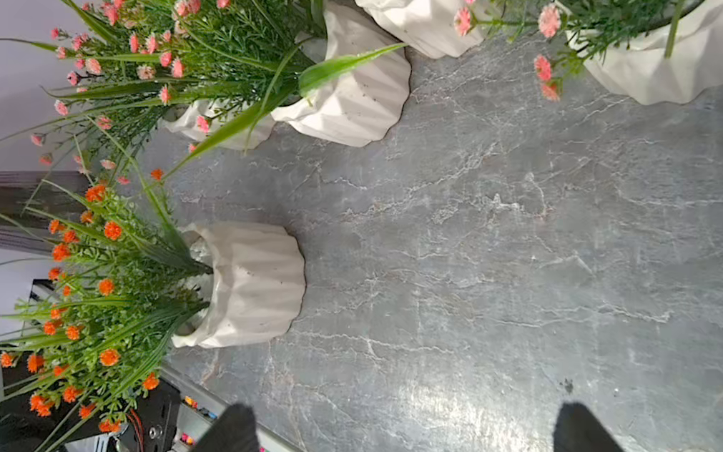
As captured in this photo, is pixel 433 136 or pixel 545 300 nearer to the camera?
pixel 545 300

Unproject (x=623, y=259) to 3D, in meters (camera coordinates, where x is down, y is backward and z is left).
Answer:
(0.016, -0.255, -0.143)

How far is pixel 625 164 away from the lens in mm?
256

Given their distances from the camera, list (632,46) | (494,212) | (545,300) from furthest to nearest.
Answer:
(494,212) > (545,300) > (632,46)

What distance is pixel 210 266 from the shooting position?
0.356 m

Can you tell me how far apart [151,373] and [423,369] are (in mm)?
167

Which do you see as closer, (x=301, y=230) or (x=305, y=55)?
(x=305, y=55)

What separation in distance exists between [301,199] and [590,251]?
0.779 feet

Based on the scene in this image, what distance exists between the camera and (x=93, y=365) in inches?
11.74

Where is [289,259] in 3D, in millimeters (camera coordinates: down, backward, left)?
(23, -397, 55)

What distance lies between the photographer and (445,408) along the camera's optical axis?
320mm

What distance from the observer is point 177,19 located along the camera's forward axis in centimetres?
24.6

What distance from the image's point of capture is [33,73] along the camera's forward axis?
0.709m

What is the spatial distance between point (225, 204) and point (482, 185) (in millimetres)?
273

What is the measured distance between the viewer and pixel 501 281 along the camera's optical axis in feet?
0.981

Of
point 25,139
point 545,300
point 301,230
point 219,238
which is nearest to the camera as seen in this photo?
point 545,300

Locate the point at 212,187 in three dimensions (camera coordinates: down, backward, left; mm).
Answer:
(-39, -501, 149)

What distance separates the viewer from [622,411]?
0.832 feet

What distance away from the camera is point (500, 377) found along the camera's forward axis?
0.297 metres

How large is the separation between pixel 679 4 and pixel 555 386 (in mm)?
197

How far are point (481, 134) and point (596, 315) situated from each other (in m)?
0.124

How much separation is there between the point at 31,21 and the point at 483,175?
70.9cm

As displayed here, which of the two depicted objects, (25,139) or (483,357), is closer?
(483,357)
